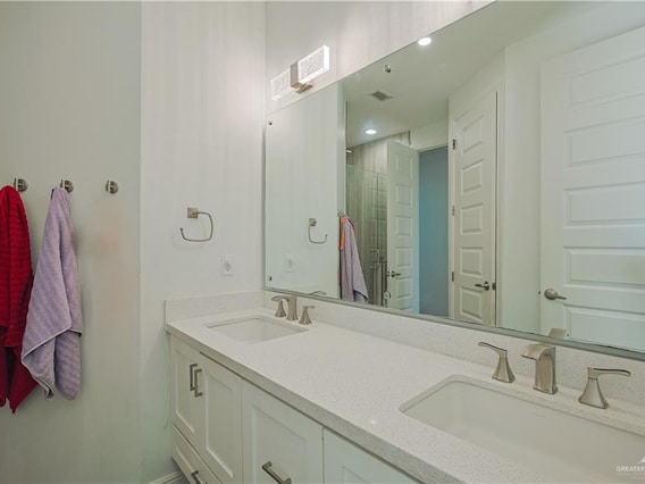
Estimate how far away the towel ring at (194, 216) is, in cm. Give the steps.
Edge pixels: (195, 207), (195, 242)
Real span ≈ 17.7 cm
Apparent span = 242 − 207 = 35 px
Focal length ≈ 320 px
Depth = focal length × real span ÷ apparent span = 320 × 17.7 ÷ 35 = 161.8 cm
